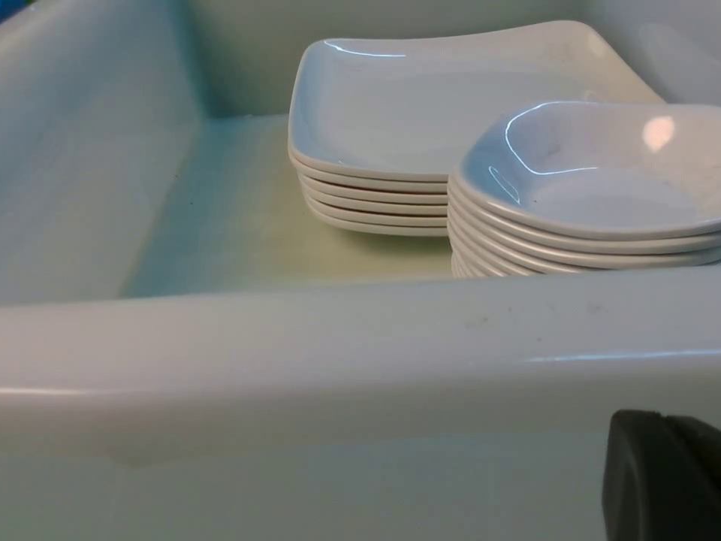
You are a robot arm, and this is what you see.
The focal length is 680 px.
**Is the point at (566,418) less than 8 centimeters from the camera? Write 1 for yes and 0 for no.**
0

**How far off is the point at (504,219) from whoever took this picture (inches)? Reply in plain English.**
In camera coordinates, the point at (504,219) has a depth of 9.9 inches.

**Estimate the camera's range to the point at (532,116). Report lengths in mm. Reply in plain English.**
In camera coordinates, the point at (532,116) has a depth of 319 millimeters.

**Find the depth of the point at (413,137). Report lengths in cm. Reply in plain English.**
The point at (413,137) sits 44.6 centimeters from the camera.

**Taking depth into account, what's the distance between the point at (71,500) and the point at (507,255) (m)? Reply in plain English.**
Going straight from the point at (71,500) to the point at (507,255) covers 0.167 meters.

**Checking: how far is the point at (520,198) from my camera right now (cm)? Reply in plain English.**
The point at (520,198) is at a depth of 28.6 centimeters.

